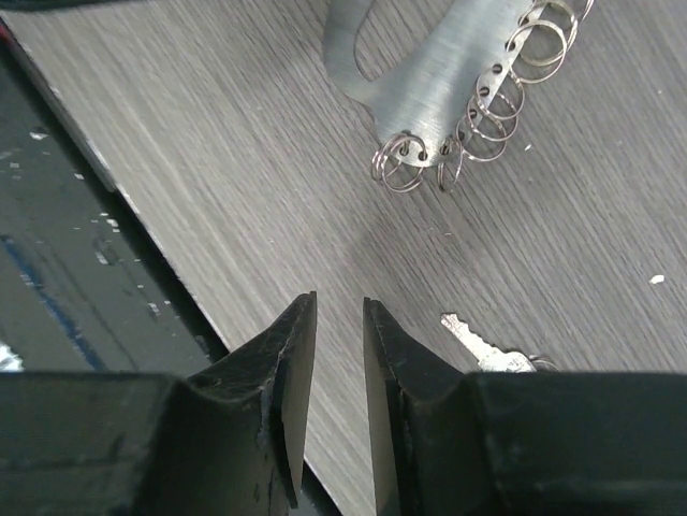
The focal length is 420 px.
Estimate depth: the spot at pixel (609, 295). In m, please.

0.184 m.

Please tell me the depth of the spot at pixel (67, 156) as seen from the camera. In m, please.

0.211 m.

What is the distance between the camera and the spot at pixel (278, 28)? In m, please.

0.186 m.

